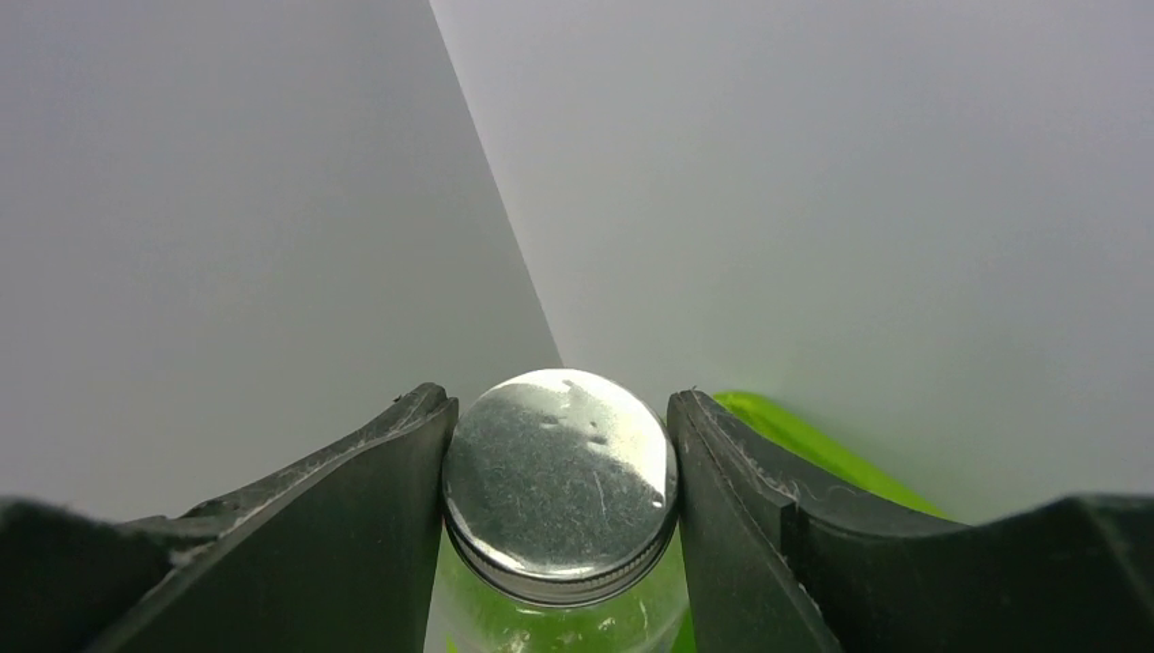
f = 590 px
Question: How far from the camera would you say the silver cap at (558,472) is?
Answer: 11.9cm

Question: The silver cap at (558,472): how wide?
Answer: 4.6cm

